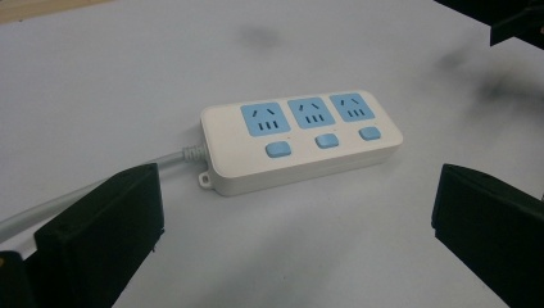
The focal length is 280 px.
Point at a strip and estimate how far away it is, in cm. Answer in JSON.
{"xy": [302, 136], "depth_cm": 22.4}
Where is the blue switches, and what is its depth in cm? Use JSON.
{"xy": [327, 143], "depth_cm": 22.1}
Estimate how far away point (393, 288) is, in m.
0.19
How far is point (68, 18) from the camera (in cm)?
31.7
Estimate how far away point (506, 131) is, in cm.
31.7
